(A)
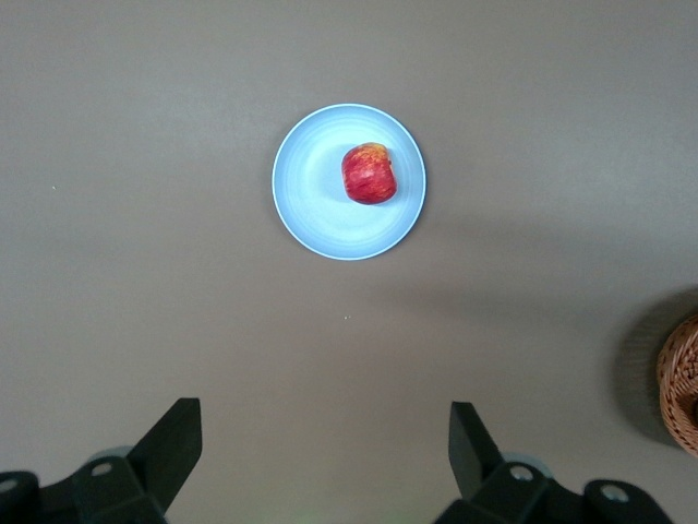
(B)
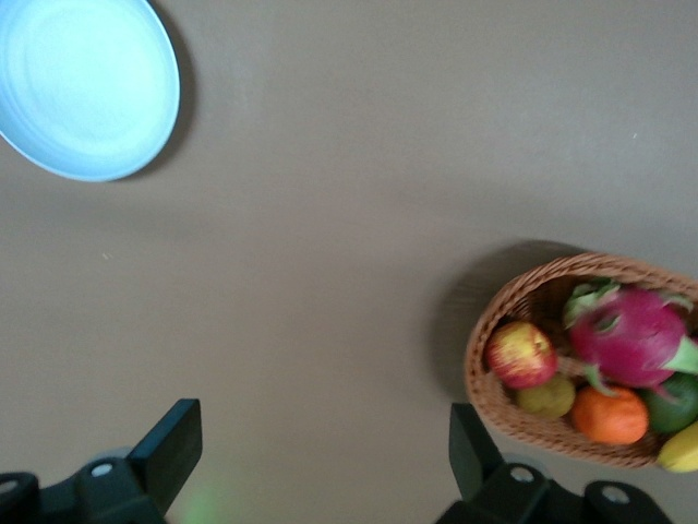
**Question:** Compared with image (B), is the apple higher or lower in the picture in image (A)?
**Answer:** Higher

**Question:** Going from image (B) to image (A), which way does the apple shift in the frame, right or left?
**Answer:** Left

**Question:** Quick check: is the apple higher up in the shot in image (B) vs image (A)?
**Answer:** No

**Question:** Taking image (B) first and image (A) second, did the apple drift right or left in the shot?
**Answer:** Left

